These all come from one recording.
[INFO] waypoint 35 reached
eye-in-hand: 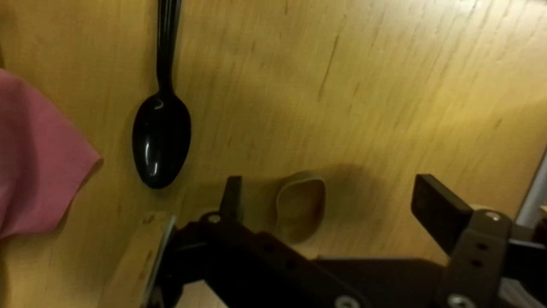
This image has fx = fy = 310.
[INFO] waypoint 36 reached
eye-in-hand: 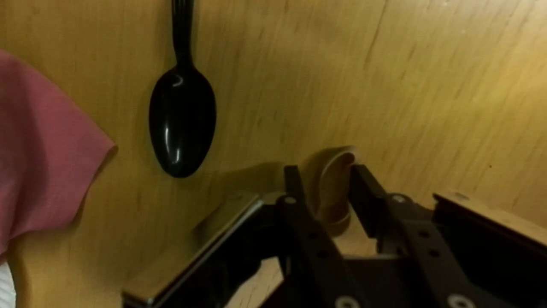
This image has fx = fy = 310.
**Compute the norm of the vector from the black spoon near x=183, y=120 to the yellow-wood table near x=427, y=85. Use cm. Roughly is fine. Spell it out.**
Thirteen centimetres.

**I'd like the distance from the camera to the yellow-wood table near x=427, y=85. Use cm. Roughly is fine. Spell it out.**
Sixteen centimetres.

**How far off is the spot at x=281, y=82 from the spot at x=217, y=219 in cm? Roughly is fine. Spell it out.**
Nine centimetres.

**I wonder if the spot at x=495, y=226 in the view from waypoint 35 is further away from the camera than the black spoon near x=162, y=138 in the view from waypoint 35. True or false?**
False.

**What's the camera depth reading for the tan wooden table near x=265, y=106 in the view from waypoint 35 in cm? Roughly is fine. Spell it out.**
Nineteen centimetres.

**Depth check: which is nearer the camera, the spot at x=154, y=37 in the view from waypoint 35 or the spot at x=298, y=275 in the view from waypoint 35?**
The spot at x=298, y=275 in the view from waypoint 35.

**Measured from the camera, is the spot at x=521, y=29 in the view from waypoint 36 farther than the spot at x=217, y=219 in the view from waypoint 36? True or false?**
True.

